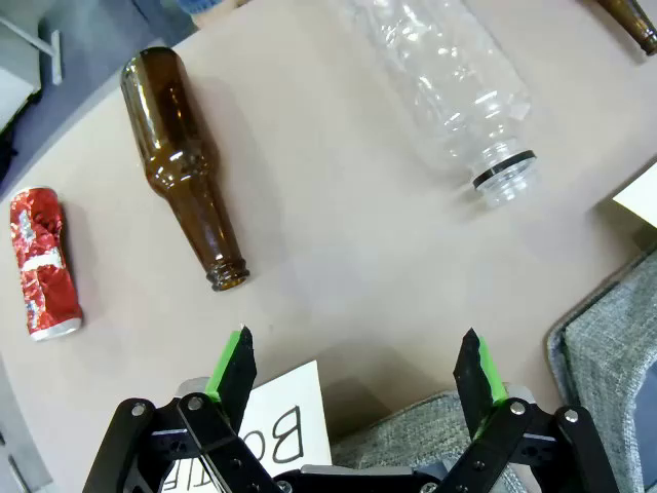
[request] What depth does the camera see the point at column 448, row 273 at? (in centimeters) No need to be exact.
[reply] 23 centimeters.
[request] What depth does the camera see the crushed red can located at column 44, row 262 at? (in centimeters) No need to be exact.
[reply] 25 centimeters.
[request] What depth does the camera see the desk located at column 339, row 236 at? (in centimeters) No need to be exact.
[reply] 25 centimeters.
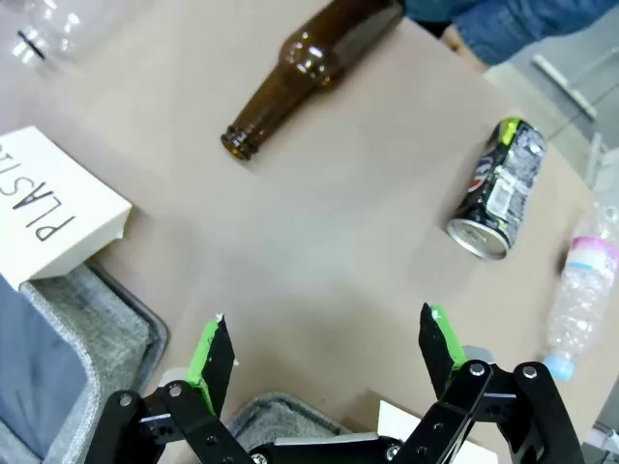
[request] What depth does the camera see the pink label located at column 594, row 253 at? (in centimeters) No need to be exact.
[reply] 26 centimeters.
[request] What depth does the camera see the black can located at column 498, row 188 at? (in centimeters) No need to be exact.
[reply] 23 centimeters.
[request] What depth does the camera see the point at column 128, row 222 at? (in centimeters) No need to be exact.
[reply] 24 centimeters.
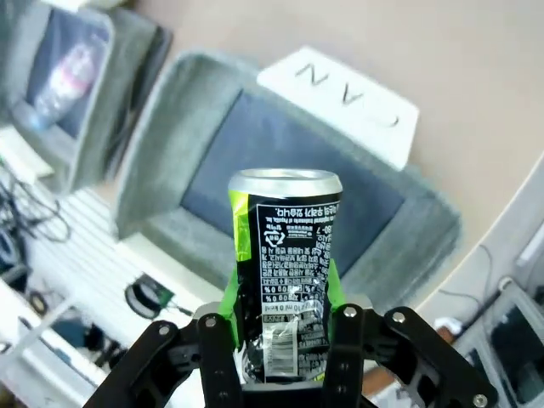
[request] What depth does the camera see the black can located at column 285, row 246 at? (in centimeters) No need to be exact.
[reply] 12 centimeters.
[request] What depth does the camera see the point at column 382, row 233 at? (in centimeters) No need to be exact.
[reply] 33 centimeters.
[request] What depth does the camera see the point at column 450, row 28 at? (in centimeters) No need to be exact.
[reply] 25 centimeters.
